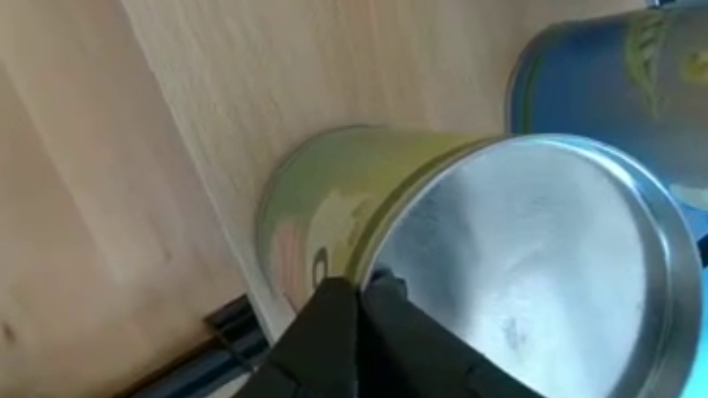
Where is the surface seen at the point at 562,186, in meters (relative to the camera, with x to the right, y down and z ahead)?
(0.042, -0.003, 0.133)

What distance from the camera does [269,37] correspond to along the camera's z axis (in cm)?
19.4

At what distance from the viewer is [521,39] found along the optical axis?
240 mm

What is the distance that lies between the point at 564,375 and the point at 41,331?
263 mm

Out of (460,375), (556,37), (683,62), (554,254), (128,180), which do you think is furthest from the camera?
(128,180)

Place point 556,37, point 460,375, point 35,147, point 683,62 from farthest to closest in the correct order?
point 35,147 → point 556,37 → point 683,62 → point 460,375

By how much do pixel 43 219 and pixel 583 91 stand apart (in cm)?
24.9

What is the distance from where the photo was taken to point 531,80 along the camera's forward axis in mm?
235

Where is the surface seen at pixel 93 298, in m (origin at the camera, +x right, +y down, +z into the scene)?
(-0.136, 0.052, 0.314)

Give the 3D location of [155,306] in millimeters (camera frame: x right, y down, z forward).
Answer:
(-108, 58, 330)

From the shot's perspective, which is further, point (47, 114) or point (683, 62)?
point (47, 114)

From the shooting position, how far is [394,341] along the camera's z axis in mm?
79

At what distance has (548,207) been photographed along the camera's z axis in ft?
0.43

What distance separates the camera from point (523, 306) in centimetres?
13.5

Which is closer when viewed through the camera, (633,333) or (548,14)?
(633,333)

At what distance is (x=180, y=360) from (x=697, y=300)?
27.1cm

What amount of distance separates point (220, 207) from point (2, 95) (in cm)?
16.4

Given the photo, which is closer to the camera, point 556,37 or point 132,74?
point 556,37

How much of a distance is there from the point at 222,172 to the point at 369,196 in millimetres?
83

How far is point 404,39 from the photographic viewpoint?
0.711 feet

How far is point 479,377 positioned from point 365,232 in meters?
0.04

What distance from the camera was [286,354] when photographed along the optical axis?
7.3cm

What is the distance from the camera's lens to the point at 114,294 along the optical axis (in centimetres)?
31.9
